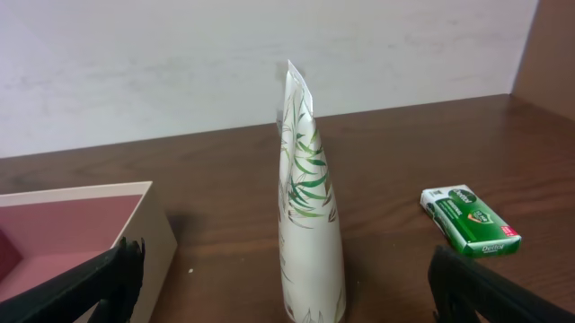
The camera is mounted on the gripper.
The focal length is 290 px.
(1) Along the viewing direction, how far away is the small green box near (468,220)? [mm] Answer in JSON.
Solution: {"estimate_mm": 289}
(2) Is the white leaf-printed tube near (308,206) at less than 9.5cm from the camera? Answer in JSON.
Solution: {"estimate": false}
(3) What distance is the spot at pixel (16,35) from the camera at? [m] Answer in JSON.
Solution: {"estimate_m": 0.486}
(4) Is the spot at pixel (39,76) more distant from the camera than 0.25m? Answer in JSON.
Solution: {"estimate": true}
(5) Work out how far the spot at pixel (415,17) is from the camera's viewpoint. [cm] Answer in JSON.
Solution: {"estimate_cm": 52.2}
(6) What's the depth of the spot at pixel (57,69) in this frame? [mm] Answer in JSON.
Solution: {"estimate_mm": 517}
